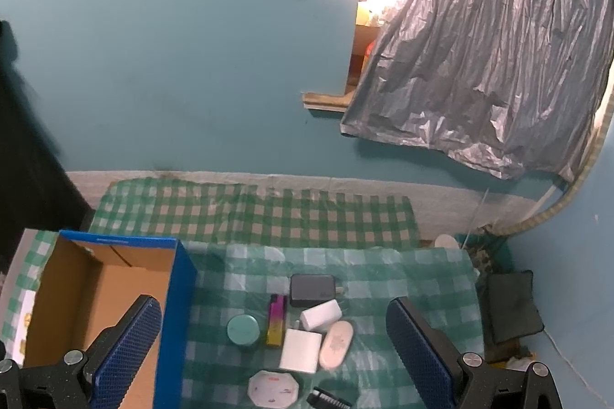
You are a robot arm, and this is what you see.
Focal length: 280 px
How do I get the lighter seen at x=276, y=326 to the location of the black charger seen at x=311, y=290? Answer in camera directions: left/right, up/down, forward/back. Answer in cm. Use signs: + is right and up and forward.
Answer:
5, 6, 0
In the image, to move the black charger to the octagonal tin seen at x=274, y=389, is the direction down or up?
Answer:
down
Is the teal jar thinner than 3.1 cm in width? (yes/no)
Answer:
No
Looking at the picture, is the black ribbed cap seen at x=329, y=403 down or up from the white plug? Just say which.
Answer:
down
